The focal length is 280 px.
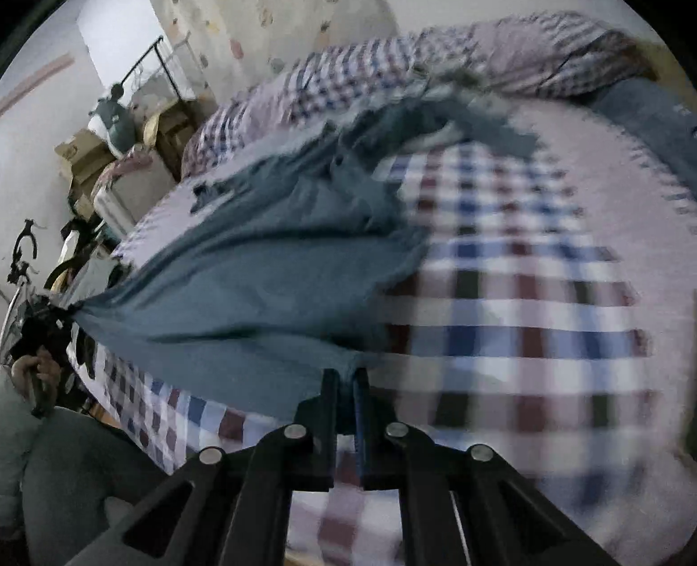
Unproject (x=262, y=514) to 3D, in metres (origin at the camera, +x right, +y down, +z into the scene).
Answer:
(-0.018, 0.048, 0.040)

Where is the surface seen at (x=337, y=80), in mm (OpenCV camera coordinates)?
(-32, -646, 702)

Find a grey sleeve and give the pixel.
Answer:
[18, 443]

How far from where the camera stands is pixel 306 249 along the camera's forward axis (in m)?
0.24

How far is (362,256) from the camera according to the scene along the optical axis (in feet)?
0.73

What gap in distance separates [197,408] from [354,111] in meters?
0.69

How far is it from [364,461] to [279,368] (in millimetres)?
109

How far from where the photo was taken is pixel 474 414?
0.417 ft

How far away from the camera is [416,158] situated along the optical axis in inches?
14.55

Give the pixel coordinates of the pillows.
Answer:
(506, 53)

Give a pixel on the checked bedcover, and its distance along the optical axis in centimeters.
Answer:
(527, 308), 15.8 centimeters

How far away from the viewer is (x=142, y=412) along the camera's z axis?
235 mm

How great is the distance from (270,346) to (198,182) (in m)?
0.92

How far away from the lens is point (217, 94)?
1239 millimetres

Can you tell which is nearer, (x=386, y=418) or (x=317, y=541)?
(x=386, y=418)

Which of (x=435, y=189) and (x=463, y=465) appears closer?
(x=463, y=465)

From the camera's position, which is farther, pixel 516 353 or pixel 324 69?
pixel 324 69

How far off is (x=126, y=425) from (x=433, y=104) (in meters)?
0.70

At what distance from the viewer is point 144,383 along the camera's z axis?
0.25m

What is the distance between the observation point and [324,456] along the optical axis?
6.5 centimetres
